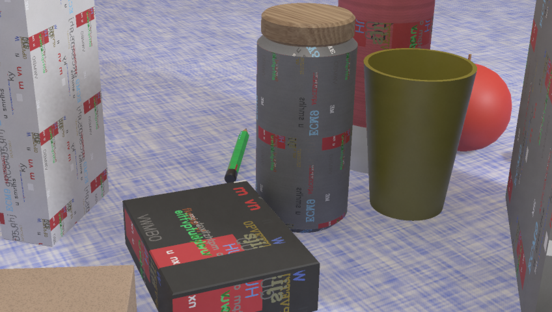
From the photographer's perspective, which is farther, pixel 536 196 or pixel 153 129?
pixel 153 129

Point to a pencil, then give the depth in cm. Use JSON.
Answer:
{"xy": [237, 157], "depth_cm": 63.5}

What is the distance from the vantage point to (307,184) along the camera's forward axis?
0.519m

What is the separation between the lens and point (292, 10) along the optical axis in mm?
512

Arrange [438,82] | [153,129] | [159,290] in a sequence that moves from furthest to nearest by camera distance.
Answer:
1. [153,129]
2. [438,82]
3. [159,290]

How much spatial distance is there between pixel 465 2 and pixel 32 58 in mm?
901

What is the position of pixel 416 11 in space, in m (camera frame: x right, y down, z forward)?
(0.106, -0.109, 0.581)

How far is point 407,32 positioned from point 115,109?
0.313m

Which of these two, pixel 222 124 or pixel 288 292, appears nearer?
pixel 288 292

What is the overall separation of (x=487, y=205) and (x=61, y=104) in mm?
320

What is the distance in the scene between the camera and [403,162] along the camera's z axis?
21.18 inches

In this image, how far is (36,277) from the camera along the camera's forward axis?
15.68 inches

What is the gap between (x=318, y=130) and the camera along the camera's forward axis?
1.655 ft

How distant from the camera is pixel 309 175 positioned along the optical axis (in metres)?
0.517

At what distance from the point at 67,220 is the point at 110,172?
0.098 metres

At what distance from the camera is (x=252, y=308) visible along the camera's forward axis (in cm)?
43.6

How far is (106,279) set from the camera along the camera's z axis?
1.305ft

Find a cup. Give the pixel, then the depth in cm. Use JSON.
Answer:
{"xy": [414, 127], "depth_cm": 52.3}

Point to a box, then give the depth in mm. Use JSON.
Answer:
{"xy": [219, 252], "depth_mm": 450}

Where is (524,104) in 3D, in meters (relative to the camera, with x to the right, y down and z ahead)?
(0.174, -0.036, 0.537)

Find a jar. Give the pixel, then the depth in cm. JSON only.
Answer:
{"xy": [305, 112], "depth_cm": 49.8}
